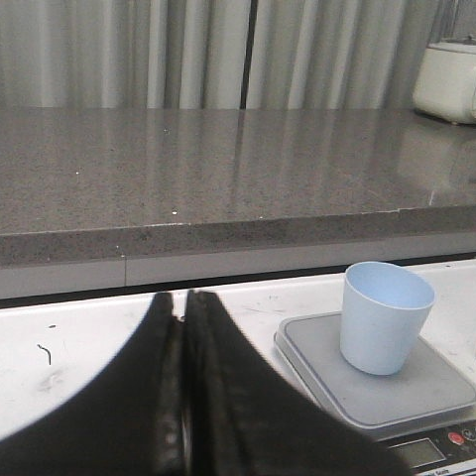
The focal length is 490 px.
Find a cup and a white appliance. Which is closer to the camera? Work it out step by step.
Cup: at (393, 307), depth ≈ 40.2 cm
White appliance: at (459, 88), depth ≈ 112.6 cm
Comparison: 40.2 < 112.6
Answer: cup
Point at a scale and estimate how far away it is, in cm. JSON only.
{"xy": [421, 411], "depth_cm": 41.4}
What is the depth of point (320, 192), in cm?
70.8
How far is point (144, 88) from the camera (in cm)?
116.7
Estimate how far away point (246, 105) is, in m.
1.24
